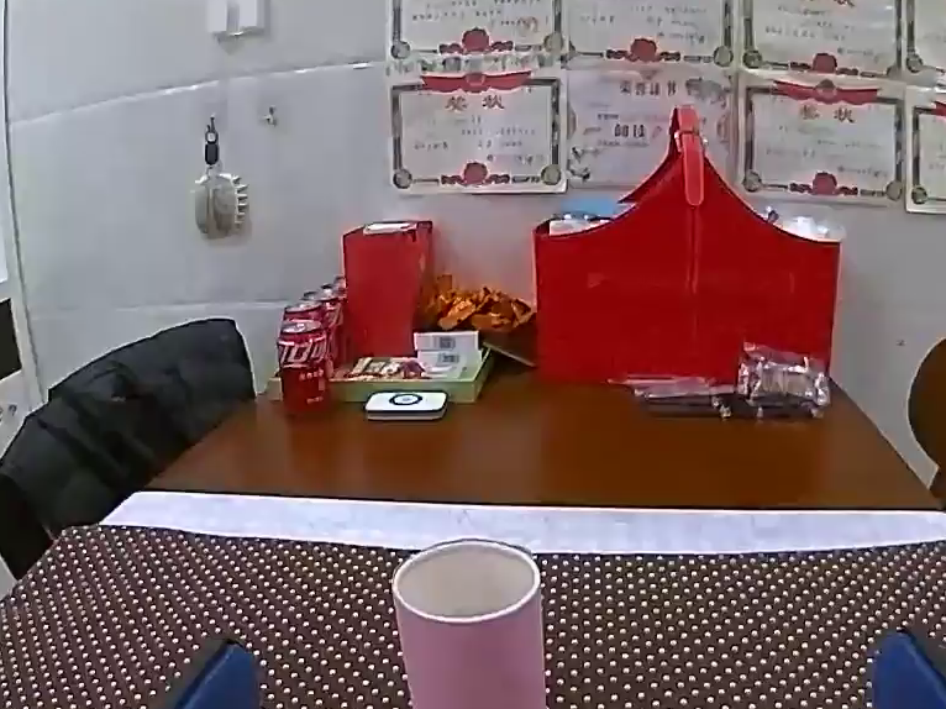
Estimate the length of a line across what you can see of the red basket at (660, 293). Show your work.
Physical span ≈ 39.2 cm
Edges: (535, 246), (831, 243)
Apparent span = √((831 − 535)² + (246 − 243)²) = 296 px
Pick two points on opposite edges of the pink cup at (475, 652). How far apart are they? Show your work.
Physical span ≈ 7.5 cm
Edges: (403, 657), (542, 649)
Apparent span = √((542 − 403)² + (657 − 649)²) = 139 px
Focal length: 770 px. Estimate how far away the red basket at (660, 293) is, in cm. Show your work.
Distance from the camera = focal length × physical span / apparent span = 770 × 39.2 / 296 = 102.0 cm
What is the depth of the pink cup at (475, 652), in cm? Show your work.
Distance from the camera = focal length × physical span / apparent span = 770 × 7.5 / 139 = 41.5 cm
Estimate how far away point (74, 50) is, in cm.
106.9
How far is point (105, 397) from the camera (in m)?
0.792
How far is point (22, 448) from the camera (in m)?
0.665
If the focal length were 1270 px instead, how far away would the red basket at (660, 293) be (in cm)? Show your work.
Distance from the camera = focal length × physical span / apparent span = 1270 × 39.2 / 296 = 168.2 cm
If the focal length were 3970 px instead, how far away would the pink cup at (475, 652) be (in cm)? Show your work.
Distance from the camera = focal length × physical span / apparent span = 3970 × 7.5 / 139 = 214.2 cm
